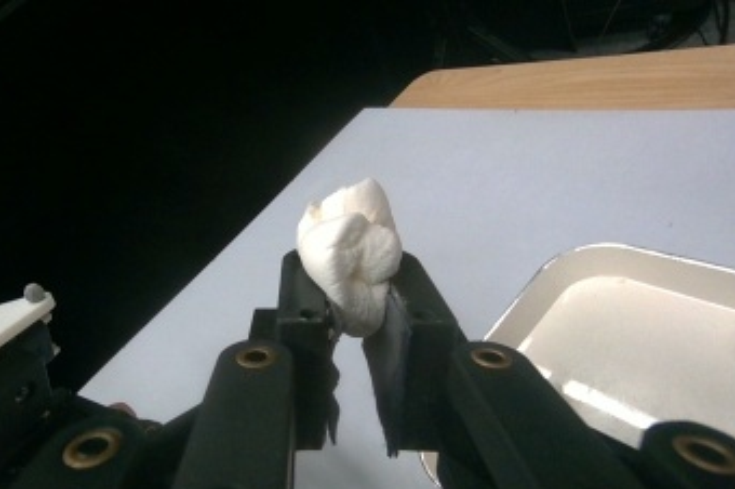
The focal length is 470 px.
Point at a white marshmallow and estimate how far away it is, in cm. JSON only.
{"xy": [351, 252], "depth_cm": 9.1}
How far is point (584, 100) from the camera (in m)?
0.38
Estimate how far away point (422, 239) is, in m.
0.35
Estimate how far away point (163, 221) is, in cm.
105.0
